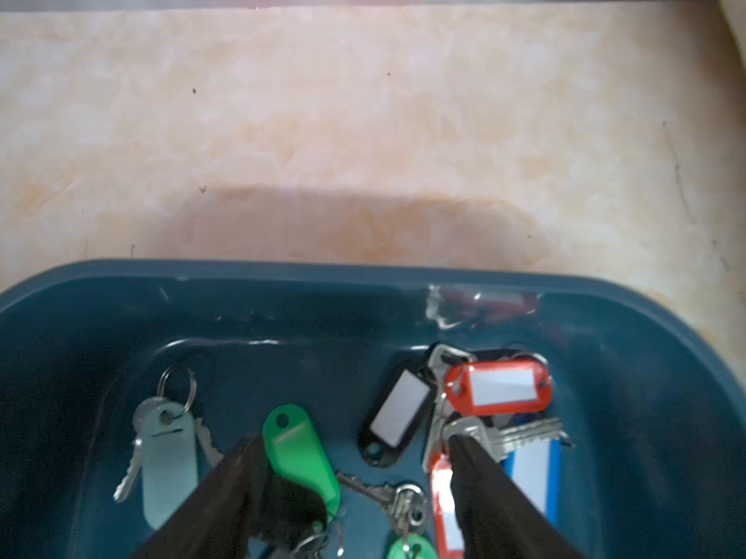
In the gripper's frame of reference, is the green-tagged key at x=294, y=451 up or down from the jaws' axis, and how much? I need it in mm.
Down: 40 mm.

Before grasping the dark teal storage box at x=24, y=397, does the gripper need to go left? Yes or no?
Yes.

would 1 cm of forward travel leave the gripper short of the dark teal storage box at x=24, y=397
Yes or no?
Yes.

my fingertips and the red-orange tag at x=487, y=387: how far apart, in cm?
Roughly 8.1 cm.

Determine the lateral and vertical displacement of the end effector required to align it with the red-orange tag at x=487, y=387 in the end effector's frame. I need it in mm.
Right: 62 mm and down: 21 mm.

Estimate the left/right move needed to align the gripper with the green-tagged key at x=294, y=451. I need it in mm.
Left: 26 mm.

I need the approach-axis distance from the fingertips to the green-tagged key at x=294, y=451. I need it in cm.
Roughly 2.9 cm.

